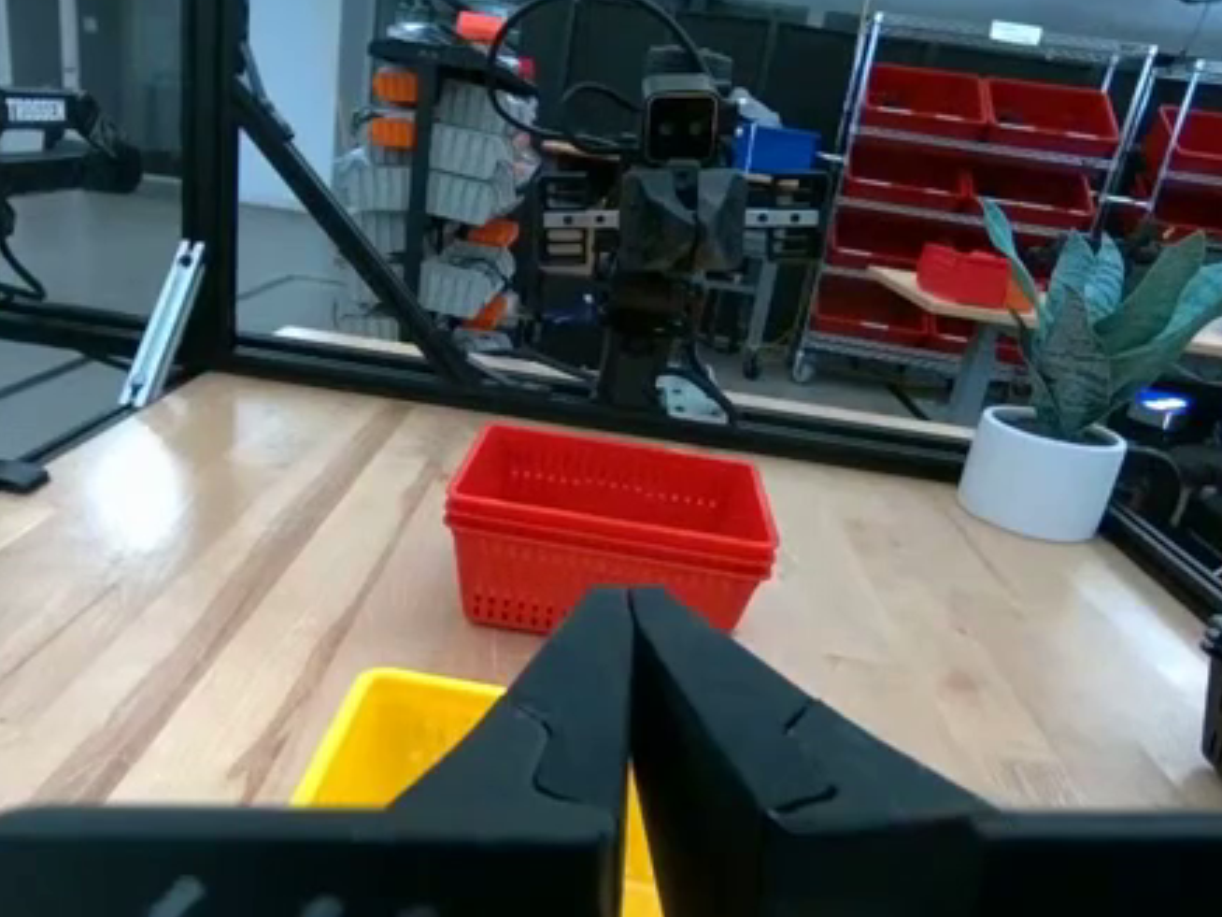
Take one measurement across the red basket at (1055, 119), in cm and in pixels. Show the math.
Physical size ≈ 50.3 cm
Edges: (990, 111), (1118, 125)
Size in pixels = √((1118 - 990)² + (125 - 111)²) = 129 px
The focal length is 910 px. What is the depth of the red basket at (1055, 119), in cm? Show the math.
Distance from the camera = focal length × physical size / size in pixels = 910 × 50.3 / 129 = 354.8 cm
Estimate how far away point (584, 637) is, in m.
0.088
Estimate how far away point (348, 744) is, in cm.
24.1
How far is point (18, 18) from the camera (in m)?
4.040
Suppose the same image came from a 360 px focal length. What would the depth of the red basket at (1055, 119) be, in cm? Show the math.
Distance from the camera = focal length × physical size / size in pixels = 360 × 50.3 / 129 = 140.4 cm
